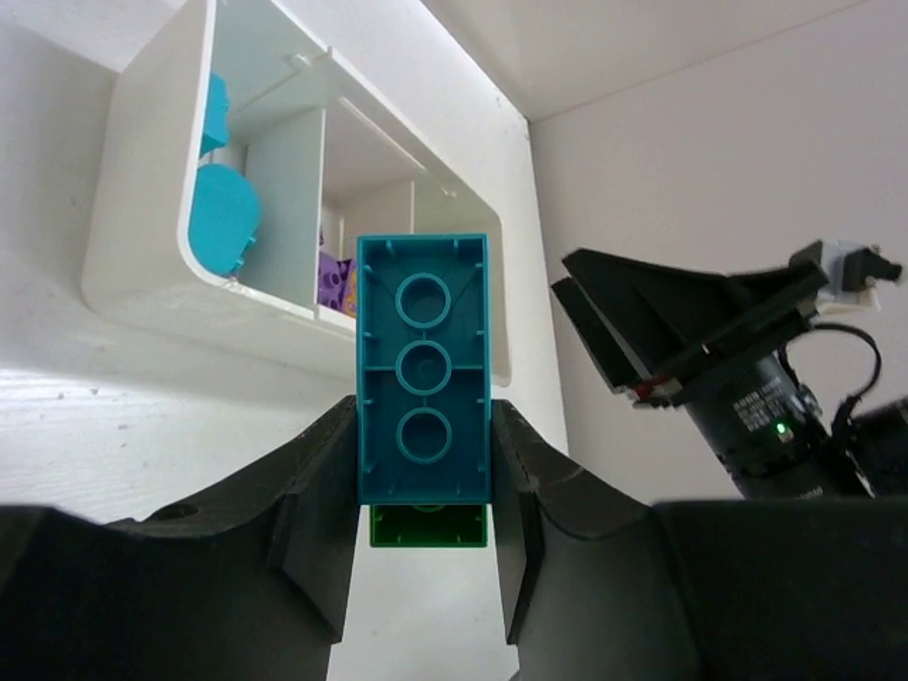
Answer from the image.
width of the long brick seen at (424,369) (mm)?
32
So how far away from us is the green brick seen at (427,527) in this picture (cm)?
14.3
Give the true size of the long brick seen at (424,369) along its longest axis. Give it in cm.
6.5
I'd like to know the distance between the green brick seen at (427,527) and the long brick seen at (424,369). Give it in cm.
4.1
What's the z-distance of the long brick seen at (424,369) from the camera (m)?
0.137
